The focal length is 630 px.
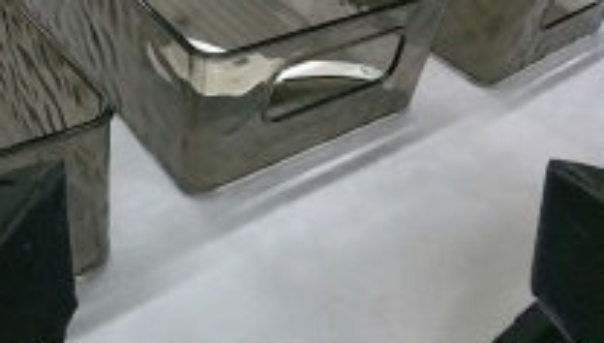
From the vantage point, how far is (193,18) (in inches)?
15.24

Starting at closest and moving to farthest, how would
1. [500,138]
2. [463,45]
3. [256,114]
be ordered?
1. [256,114]
2. [500,138]
3. [463,45]

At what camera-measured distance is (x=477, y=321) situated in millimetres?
263

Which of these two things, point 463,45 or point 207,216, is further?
point 463,45

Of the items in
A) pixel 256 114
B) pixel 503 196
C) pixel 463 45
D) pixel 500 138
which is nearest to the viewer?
pixel 256 114

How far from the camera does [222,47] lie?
1.211 ft

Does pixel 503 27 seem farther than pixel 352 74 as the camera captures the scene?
Yes

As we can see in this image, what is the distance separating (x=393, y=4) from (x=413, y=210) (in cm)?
9.6

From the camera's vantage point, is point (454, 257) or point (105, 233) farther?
point (454, 257)

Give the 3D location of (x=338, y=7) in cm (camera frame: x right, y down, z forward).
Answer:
(2.1, -9.9, 38.0)

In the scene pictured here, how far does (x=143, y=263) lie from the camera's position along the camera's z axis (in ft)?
0.824

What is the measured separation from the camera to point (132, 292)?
241 mm

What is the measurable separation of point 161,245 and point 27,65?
0.093 metres

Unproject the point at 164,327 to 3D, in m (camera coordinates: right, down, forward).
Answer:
(-0.052, 0.058, 0.233)

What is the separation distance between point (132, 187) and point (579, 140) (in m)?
0.252

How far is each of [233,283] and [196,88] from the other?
0.259 feet

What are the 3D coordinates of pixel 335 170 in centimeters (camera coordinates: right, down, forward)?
(1.6, -0.1, 31.3)

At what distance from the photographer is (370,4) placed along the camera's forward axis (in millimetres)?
360

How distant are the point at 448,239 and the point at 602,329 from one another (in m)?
0.211

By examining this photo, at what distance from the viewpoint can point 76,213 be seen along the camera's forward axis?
0.216 meters

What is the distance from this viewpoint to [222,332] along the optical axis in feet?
0.775

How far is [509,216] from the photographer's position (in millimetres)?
312

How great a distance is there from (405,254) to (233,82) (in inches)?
4.20
